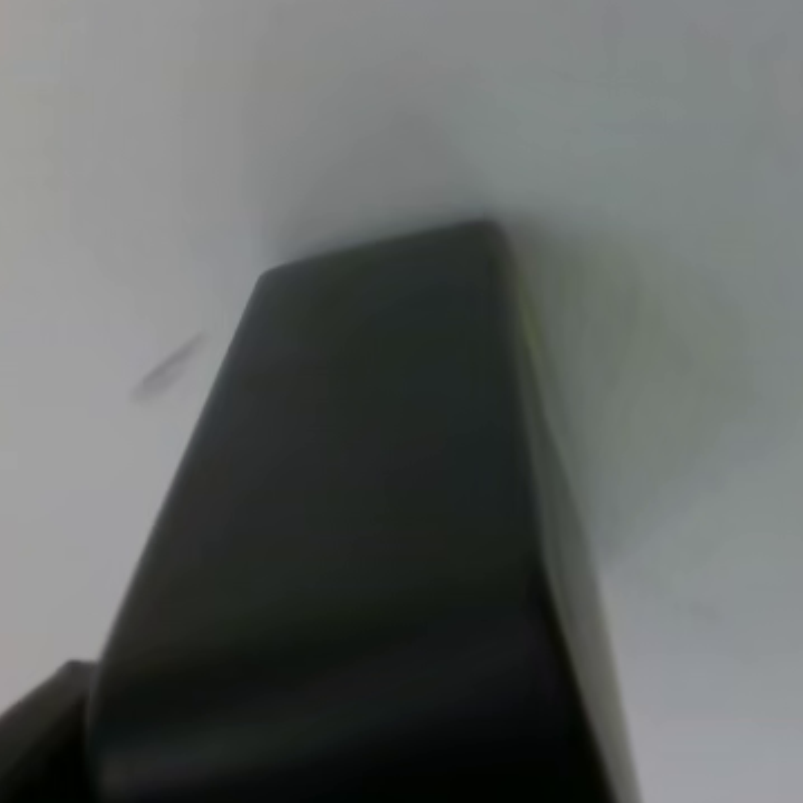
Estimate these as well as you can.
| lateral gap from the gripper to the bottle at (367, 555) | left 2.0 cm |
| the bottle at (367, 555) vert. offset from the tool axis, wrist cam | up 2.4 cm |
